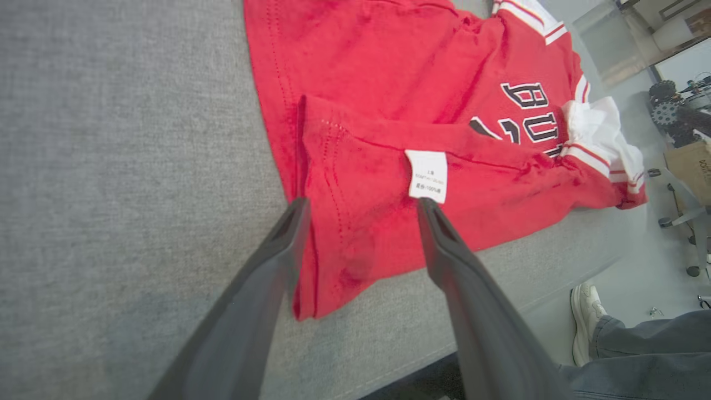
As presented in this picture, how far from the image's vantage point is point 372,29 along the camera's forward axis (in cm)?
17.7

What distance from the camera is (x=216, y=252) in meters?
0.117

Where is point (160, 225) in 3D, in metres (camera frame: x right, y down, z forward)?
(-0.079, 0.014, 0.108)

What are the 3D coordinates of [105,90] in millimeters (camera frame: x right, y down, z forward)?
(-101, -41, 106)

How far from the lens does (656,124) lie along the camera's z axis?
2349mm

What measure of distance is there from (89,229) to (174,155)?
1.59 inches

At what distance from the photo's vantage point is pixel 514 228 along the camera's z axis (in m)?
0.213

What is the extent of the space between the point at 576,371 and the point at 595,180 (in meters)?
0.580

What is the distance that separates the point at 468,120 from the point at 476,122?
1.5 cm

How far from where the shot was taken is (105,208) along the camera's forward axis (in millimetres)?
100

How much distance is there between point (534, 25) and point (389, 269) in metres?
0.301

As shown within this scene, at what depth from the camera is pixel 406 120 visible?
0.177m

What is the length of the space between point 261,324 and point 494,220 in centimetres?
18.7

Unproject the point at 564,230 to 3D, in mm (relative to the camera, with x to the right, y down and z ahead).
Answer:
(208, 39, 263)

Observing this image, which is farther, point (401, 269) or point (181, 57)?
point (401, 269)

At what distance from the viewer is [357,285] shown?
0.145 m

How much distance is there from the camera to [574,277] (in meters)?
0.265

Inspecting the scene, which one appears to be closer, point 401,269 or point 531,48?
point 401,269

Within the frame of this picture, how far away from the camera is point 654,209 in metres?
1.535

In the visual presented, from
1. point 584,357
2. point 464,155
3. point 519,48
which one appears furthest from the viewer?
point 584,357

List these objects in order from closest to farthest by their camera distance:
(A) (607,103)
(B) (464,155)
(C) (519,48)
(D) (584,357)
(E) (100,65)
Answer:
(E) (100,65) < (B) (464,155) < (C) (519,48) < (A) (607,103) < (D) (584,357)
